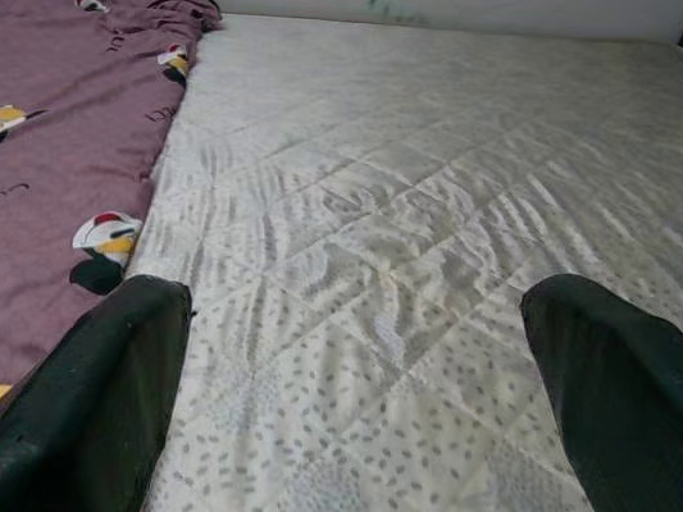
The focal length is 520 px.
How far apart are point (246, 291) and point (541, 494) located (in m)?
0.310

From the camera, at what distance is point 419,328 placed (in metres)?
0.507

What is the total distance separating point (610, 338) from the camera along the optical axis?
78 mm

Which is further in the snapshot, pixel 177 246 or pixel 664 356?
pixel 177 246

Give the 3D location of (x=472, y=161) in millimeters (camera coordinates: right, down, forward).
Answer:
(195, -141, 791)

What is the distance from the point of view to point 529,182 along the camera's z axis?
2.495ft

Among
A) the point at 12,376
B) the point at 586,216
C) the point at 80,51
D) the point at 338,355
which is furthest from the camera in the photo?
the point at 80,51

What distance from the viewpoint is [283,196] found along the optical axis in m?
0.663

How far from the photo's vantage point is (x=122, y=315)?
76 mm

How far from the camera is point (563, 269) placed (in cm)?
60.5

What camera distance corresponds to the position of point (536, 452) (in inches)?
16.29

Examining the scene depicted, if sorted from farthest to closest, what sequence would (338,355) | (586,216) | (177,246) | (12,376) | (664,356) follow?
1. (586,216)
2. (177,246)
3. (338,355)
4. (12,376)
5. (664,356)

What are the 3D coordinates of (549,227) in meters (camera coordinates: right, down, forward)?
(0.262, -0.036, 0.672)

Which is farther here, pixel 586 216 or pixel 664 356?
pixel 586 216

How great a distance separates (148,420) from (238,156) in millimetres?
681

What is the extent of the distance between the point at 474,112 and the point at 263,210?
1.610ft

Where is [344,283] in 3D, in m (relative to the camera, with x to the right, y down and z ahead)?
(0.003, 0.029, 0.545)

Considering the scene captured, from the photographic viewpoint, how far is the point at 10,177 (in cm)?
59.8

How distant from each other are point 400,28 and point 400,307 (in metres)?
0.992

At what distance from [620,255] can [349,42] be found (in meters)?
0.781

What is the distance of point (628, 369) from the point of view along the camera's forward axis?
0.074 metres

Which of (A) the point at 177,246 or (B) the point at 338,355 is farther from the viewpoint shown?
(A) the point at 177,246
